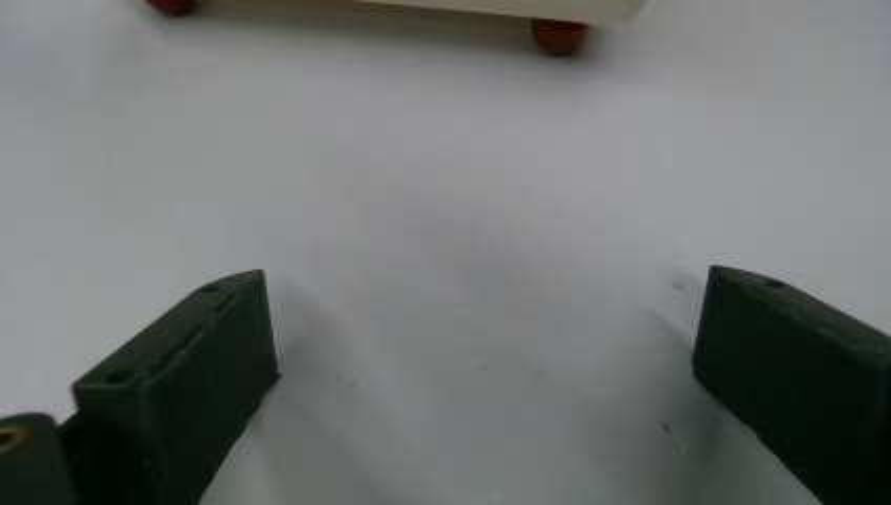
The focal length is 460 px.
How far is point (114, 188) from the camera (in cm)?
13.7
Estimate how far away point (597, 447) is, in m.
0.108
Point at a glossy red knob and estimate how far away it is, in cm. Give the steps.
Location: (557, 36)
Edge pixels: (535, 35), (583, 40)
Span in the image = √((583 − 535)² + (40 − 35)²) = 48 px
Actual span ≈ 1.6 cm
Distance = focal length × actual span ÷ span in the image = 460 × 1.6 ÷ 48 = 15.3 cm
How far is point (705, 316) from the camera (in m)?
0.092
